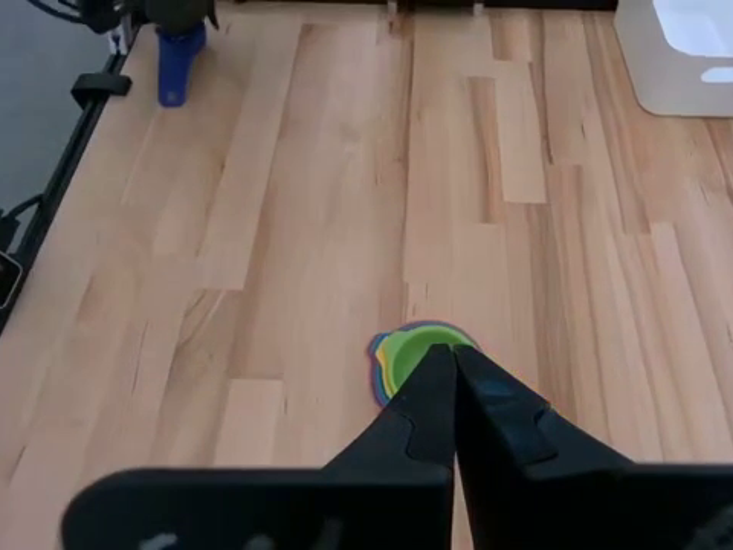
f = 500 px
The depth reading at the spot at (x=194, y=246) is 0.465 m.
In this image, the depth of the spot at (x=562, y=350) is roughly 0.394 m.
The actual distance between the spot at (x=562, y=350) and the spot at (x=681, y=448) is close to 0.111 m.
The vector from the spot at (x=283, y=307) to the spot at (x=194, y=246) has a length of 0.107 m.
